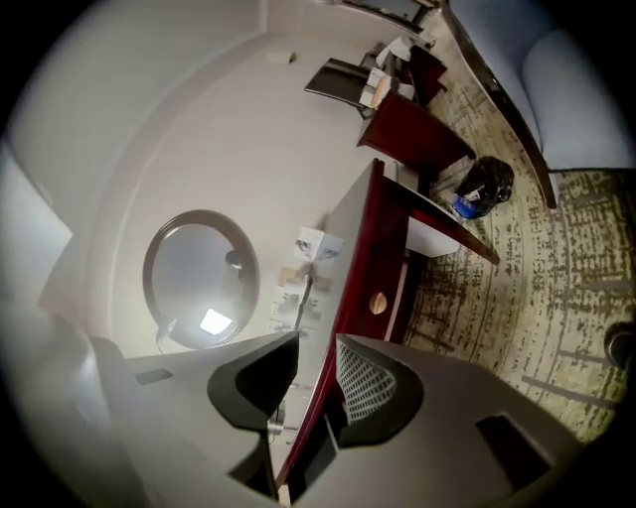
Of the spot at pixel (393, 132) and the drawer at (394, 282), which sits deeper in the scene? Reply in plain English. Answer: the spot at pixel (393, 132)
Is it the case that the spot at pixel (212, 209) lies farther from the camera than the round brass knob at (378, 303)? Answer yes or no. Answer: yes
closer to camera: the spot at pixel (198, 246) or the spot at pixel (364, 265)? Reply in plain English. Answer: Going with the spot at pixel (364, 265).
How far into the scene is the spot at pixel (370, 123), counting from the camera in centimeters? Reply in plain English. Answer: Looks like 69.4 cm.
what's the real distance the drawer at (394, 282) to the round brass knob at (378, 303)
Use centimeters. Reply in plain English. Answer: 5.7 cm
